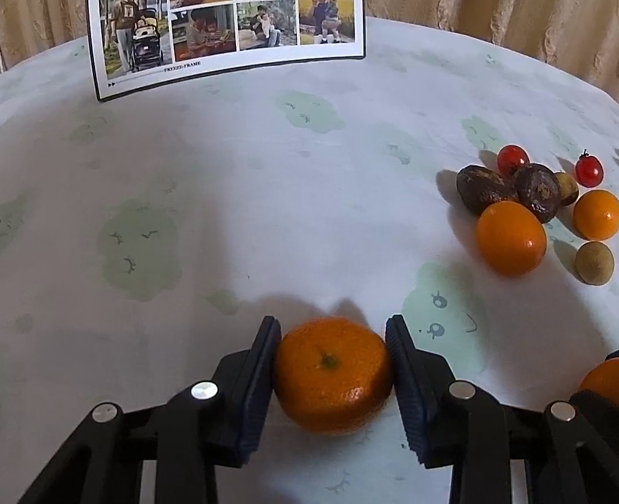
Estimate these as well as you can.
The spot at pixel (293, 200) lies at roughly 18.9 centimetres from the camera.
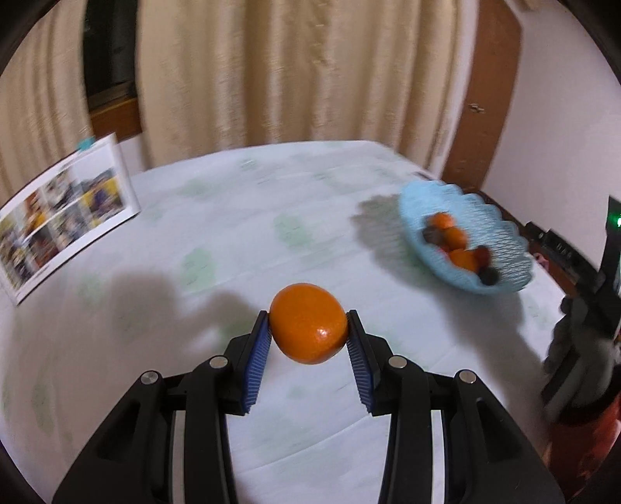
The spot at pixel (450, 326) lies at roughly 20.8 centimetres from the camera.
